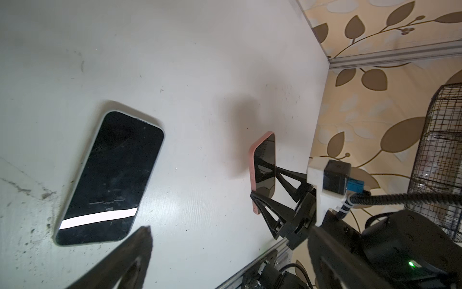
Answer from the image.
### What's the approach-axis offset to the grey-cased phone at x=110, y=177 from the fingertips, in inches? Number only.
3.6

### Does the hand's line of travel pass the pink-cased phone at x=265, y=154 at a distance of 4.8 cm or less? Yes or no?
no

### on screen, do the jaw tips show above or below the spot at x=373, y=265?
above

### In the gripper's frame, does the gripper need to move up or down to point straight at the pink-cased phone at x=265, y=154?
down

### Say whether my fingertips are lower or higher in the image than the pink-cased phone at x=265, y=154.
lower

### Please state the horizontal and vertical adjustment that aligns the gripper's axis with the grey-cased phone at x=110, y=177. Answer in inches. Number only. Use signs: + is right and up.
-5.6, -1.3

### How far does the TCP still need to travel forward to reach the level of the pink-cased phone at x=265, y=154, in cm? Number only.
18.9

